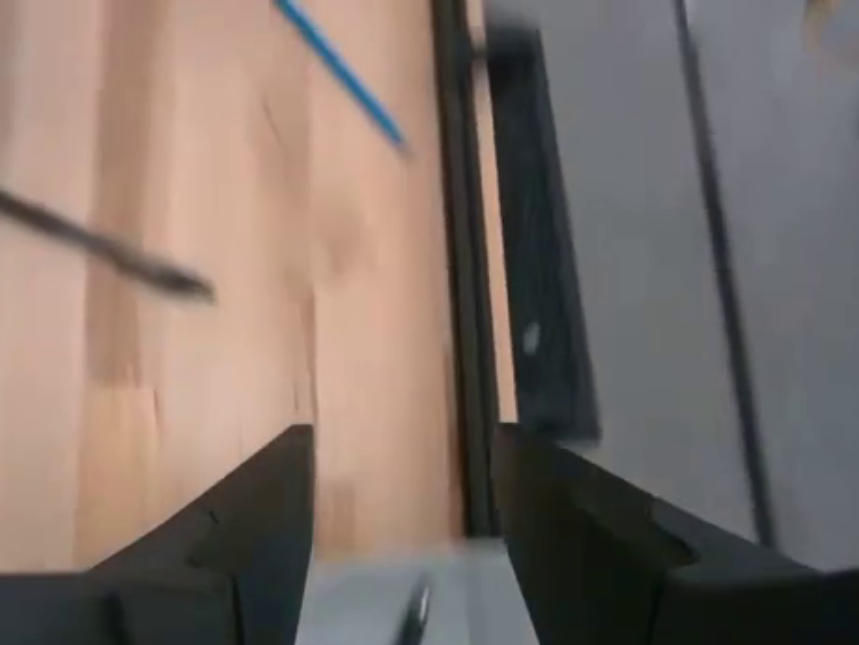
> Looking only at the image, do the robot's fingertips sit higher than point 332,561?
Yes.
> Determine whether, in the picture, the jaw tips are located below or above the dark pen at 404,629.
The jaw tips appear above the dark pen at 404,629 in the picture.
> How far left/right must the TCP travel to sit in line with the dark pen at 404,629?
24 mm right, roughly.
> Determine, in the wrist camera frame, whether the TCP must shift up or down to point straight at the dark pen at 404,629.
Shift down.
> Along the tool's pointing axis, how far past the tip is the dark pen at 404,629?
Looks like 176 mm.
